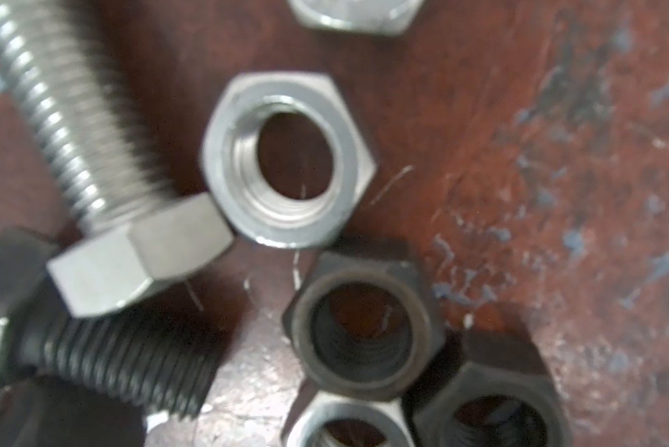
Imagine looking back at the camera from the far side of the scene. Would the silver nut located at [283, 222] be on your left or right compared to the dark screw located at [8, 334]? left
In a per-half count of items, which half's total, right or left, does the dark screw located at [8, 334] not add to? right
